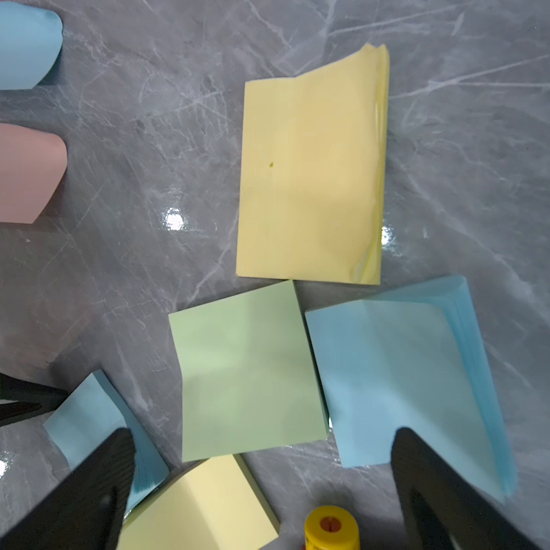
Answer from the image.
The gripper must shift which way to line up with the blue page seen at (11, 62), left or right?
left
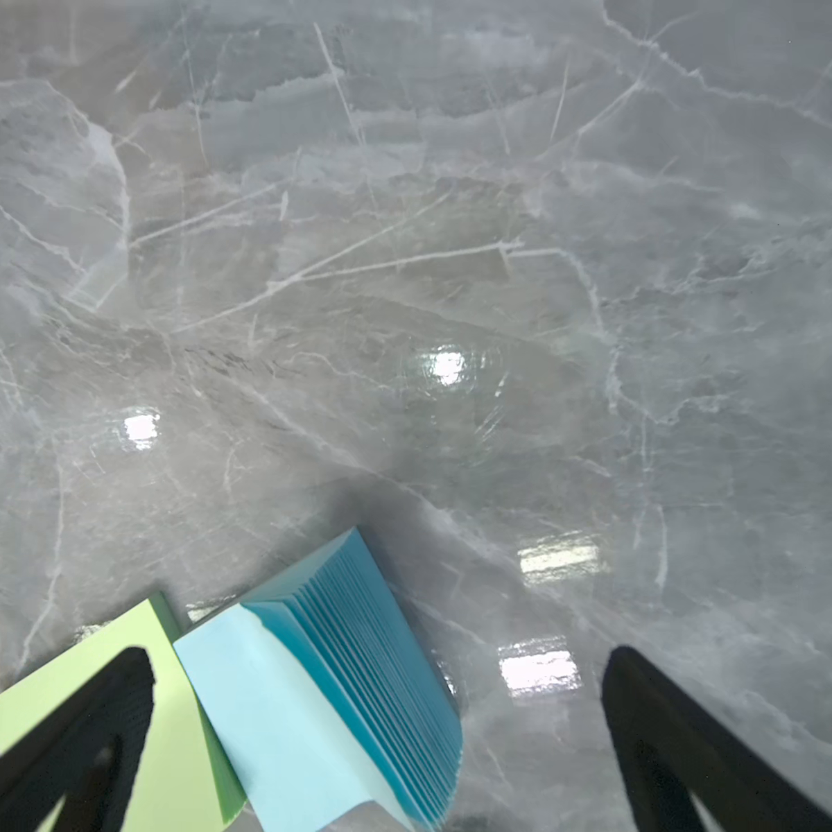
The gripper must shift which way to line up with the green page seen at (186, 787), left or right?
left
